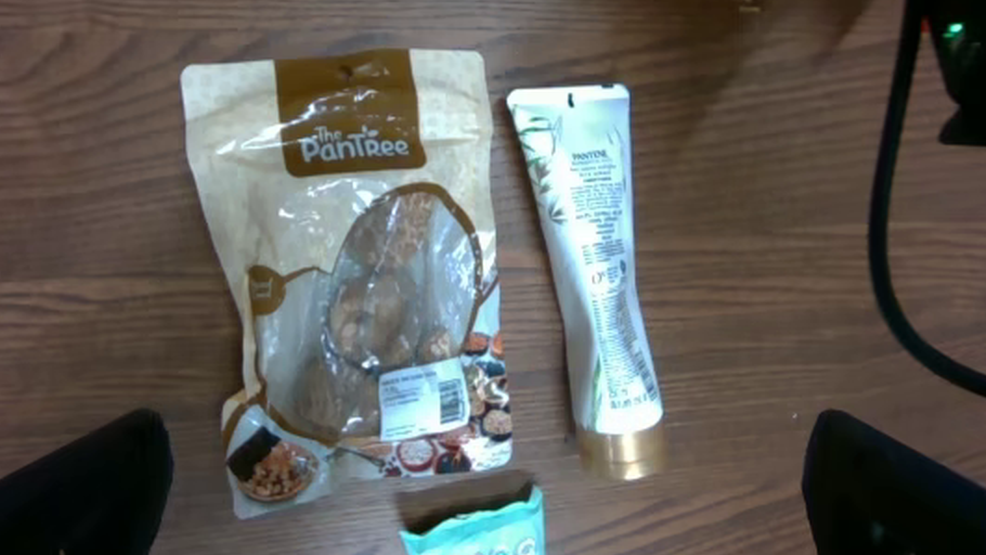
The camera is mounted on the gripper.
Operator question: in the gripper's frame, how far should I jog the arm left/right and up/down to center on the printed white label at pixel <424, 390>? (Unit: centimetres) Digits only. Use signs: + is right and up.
(-2.8, -14.1)
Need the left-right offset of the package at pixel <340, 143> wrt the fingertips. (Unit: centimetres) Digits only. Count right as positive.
-6.7
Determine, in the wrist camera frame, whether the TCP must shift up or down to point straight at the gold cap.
down
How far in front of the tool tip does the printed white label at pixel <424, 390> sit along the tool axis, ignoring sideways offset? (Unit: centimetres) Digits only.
17.5
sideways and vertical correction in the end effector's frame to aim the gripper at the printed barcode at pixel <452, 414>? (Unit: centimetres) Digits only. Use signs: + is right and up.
(-1.4, -15.6)
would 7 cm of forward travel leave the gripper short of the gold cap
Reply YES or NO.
YES.
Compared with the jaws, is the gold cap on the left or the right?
right
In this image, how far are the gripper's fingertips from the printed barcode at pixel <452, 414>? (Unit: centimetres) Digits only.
23.5
